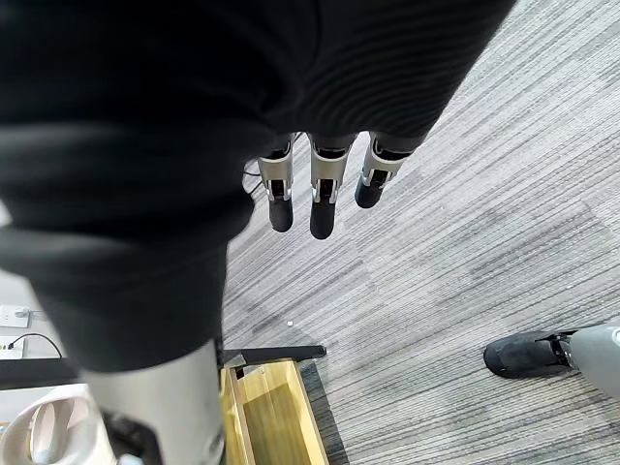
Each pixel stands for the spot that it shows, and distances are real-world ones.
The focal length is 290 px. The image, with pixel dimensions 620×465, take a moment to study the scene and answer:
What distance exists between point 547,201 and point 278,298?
2.143 ft

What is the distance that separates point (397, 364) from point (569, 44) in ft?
2.346

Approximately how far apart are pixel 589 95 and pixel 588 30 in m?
0.144

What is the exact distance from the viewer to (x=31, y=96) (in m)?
0.035

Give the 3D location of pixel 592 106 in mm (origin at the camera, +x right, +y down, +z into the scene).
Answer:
(519, -248, 506)

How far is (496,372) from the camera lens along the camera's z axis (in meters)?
0.496

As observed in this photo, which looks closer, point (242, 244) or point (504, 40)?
point (504, 40)

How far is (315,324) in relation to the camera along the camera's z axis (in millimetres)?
755

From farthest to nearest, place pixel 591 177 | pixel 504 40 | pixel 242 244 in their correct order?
pixel 242 244
pixel 504 40
pixel 591 177

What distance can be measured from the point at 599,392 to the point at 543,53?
62.1 centimetres

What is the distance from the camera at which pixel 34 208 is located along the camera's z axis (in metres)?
0.041

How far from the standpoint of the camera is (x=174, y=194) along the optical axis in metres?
0.045

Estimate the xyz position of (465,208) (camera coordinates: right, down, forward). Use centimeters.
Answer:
(33.5, -7.5, 59.3)

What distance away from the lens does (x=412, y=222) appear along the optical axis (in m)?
0.653

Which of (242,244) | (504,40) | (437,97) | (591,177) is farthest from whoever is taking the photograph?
(242,244)

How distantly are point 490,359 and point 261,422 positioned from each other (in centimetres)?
46.3

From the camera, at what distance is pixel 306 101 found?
0.061 m

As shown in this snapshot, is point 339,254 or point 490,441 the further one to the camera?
point 339,254

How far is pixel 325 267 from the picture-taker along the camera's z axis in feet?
2.544

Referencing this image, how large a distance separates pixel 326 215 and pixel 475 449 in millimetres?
565

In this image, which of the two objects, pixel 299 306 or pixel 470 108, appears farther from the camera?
pixel 299 306

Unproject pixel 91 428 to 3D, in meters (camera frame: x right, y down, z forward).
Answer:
(-0.241, 0.212, 0.336)

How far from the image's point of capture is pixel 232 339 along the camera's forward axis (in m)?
0.944
